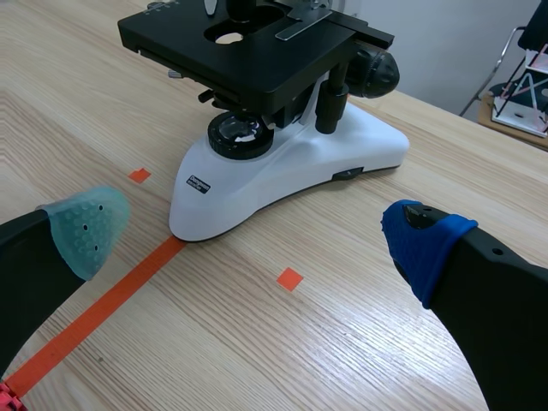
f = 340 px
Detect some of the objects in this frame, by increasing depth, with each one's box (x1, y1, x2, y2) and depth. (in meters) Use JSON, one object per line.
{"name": "white and black microscope", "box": [118, 0, 408, 241], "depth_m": 0.213}
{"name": "orange tape strip", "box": [5, 236, 186, 397], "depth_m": 0.272}
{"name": "orange square sticker", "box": [277, 268, 304, 291], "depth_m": 0.329}
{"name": "orange tape strip", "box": [128, 168, 152, 183], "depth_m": 0.397}

